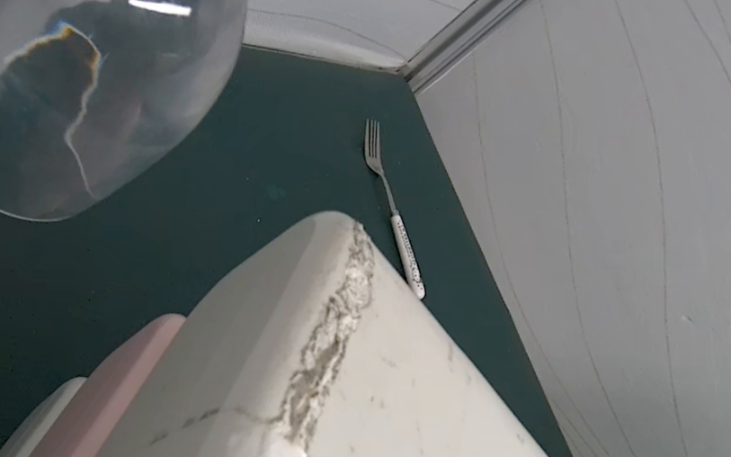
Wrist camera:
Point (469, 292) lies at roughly 64.0 cm from the camera.
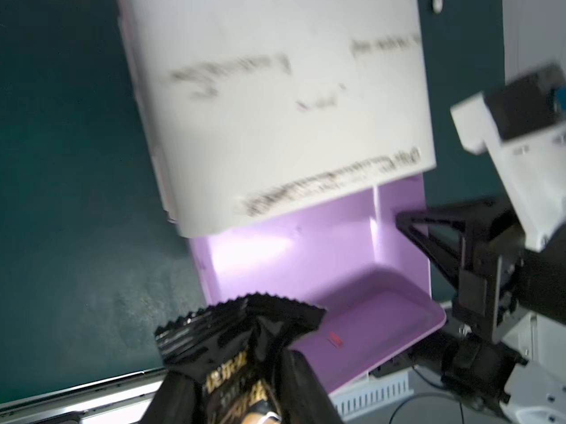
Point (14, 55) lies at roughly 27.9 cm from the camera.
